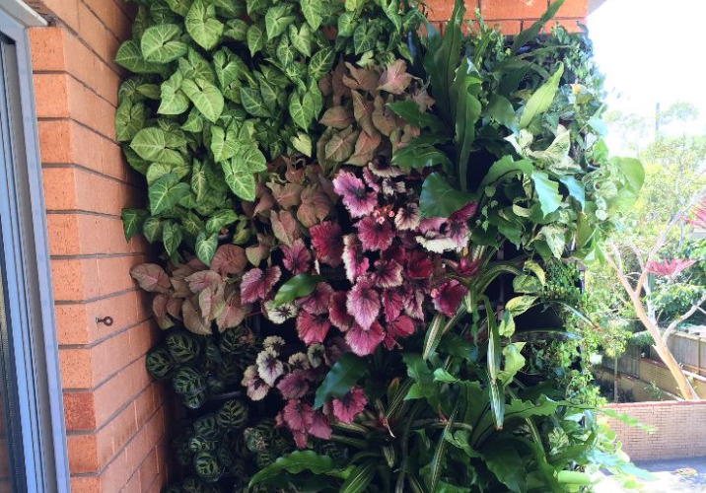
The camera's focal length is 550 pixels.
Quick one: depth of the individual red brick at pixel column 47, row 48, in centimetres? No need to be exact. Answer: approximately 103 centimetres
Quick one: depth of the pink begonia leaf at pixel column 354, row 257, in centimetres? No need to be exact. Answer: approximately 129 centimetres
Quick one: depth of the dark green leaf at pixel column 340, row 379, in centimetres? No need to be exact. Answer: approximately 128 centimetres
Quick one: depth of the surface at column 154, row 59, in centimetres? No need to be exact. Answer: approximately 123 centimetres
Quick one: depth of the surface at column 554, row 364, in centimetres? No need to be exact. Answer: approximately 139 centimetres
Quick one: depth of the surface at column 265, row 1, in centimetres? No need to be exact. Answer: approximately 129 centimetres
